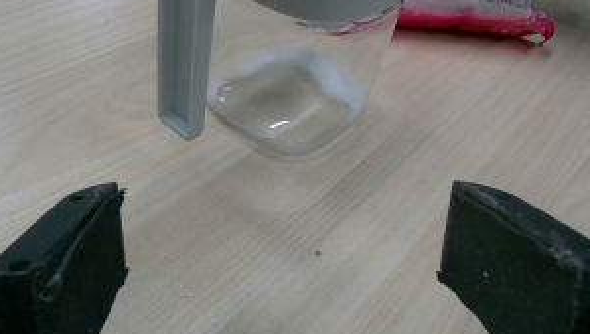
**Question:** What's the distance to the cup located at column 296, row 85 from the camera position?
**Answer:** approx. 9.5 inches

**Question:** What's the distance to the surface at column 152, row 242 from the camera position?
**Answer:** approx. 6.0 inches

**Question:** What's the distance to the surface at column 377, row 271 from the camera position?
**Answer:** approx. 6.5 inches

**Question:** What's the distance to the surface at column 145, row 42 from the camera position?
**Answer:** approx. 9.9 inches

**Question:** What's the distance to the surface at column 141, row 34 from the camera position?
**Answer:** approx. 10.1 inches

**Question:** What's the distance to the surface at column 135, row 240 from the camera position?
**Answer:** approx. 6.0 inches

